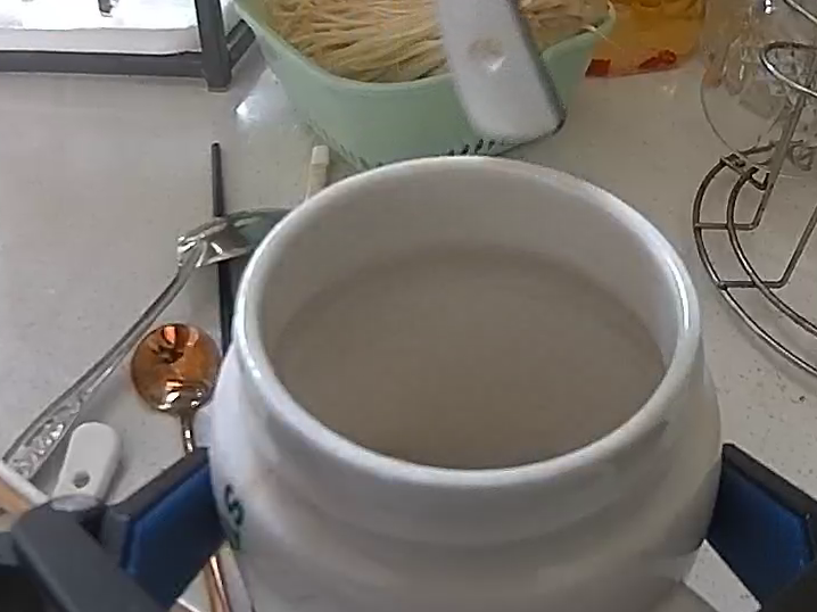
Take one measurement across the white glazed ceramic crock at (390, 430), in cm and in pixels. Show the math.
True span ≈ 6.7 cm
Opposite edges: (210, 429), (719, 432)
Span in pixels = √((719 - 210)² + (432 - 429)²) = 509 px
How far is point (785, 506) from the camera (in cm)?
9.9
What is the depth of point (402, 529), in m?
0.089
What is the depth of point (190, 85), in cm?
41.0
